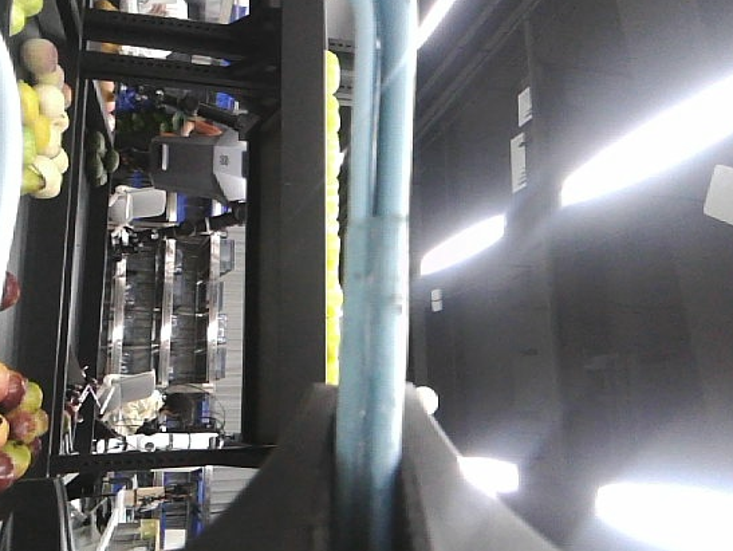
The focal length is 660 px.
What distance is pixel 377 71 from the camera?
94 millimetres

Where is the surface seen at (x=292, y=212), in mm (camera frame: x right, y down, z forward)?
(-161, -138, 1441)

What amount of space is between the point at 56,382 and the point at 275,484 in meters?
1.632

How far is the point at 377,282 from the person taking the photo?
0.106 m

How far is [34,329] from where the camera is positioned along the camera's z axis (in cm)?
145.5

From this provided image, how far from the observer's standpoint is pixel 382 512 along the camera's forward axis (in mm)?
99

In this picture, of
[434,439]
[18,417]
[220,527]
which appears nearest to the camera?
[220,527]

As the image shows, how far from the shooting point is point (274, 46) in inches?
69.46

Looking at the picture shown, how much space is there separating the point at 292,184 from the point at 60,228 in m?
0.552

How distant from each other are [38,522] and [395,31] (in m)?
0.360

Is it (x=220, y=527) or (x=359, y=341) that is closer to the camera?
(x=220, y=527)

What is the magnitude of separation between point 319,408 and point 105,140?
2.381 m

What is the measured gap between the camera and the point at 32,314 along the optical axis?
1.463m

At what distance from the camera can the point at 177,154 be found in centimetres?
279.7

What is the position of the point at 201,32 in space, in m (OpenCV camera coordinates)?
(-0.440, -0.649, 1.766)

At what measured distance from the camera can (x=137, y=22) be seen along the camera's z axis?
1.726 metres

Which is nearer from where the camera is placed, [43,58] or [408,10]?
[408,10]

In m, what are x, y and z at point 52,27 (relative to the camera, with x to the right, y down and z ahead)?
(-0.709, -0.561, 1.499)

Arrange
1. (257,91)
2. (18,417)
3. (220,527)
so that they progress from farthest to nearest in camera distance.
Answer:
(257,91) > (18,417) > (220,527)

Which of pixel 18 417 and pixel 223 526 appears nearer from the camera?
pixel 223 526

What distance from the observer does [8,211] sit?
238mm
